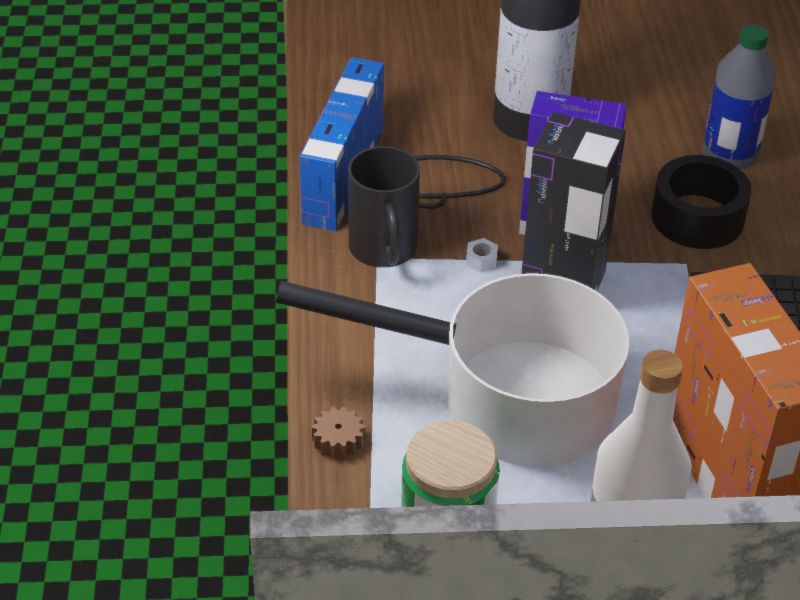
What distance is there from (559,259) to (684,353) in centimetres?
21.5

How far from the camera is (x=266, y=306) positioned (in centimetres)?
296.9

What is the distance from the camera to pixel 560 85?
185.8 cm

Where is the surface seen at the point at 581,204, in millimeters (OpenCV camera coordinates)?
(179, -94, 1608)

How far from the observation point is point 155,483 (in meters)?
2.669

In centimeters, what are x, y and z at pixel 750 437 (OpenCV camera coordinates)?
(30.2, 11.8, 140.2)

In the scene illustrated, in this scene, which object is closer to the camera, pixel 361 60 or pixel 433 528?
pixel 433 528

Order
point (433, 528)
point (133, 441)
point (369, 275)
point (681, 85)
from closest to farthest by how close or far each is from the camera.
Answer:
point (433, 528)
point (369, 275)
point (681, 85)
point (133, 441)

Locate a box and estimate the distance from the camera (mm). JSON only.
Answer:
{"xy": [572, 199], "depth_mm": 1608}

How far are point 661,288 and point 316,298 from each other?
0.403 meters

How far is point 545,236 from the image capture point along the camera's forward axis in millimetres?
1654

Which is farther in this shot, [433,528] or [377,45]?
[377,45]

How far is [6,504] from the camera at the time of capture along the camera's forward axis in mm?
2633

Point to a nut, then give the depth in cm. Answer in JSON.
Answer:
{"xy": [481, 249], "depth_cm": 175.6}

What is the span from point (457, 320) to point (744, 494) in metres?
0.319

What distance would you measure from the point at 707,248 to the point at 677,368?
56.8 cm

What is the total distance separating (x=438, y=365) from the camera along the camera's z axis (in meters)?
1.642

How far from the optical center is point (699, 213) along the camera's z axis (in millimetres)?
1743

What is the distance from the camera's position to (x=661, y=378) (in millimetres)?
1223
